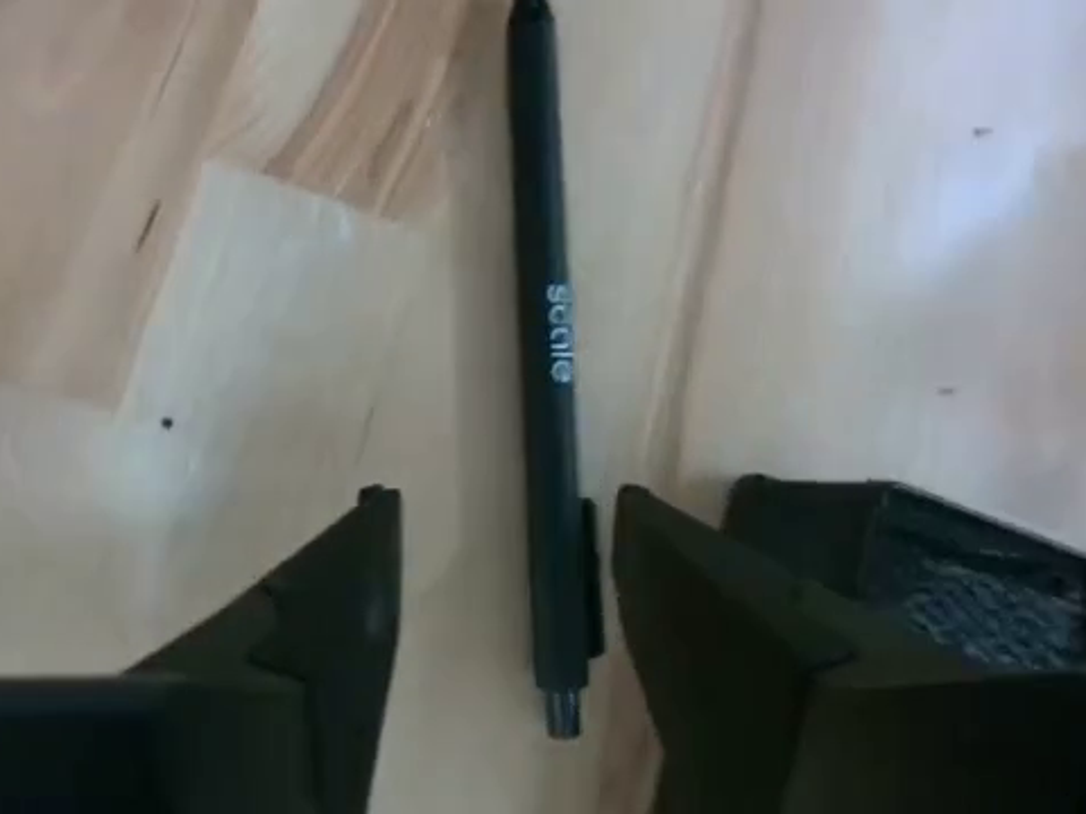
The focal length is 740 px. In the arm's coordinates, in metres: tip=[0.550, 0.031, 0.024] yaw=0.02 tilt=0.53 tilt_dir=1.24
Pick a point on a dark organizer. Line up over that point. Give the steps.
Dark organizer: at (955, 566)
Where the gripper would land: (474, 525)
Error right in the image ≈ 0.081 m
Error up in the image ≈ -0.007 m
Image right, in the arm's axes = (cos(yaw), sin(yaw)) = (cos(0.02), sin(0.02)) = (1.000, 0.020)
Image up, in the arm's axes = (-sin(yaw), cos(yaw)) = (-0.020, 1.000)
Move = error right × image right + error up × image up = 0.081 × (1.000, 0.020) + (-0.007) × (-0.020, 1.000) = (0.081, -0.005) m
New position = tip + move = (0.550, 0.031) + (0.081, -0.005) = (0.631, 0.026) m
Distance to move = √(0.081² + (-0.005)²) = 0.081 m
Already lined up (within 0.02 m)? 0.081 ≥ 0.02, so no
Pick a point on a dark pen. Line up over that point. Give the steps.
Dark pen: at (546, 340)
Where the gripper would land: (474, 525)
Error right in the image ≈ 0.012 m
Error up in the image ≈ 0.034 m
Image right, in the arm's axes = (cos(yaw), sin(yaw)) = (cos(0.02), sin(0.02)) = (1.000, 0.020)
Image up, in the arm's axes = (-sin(yaw), cos(yaw)) = (-0.020, 1.000)
Move = error right × image right + error up × image up = 0.012 × (1.000, 0.020) + 0.034 × (-0.020, 1.000) = (0.011, 0.034) m
New position = tip + move = (0.550, 0.031) + (0.011, 0.034) = (0.561, 0.065) m
Distance to move = √(0.011² + 0.034²) = 0.036 m
Already lined up (within 0.02 m)? 0.036 ≥ 0.02, so no
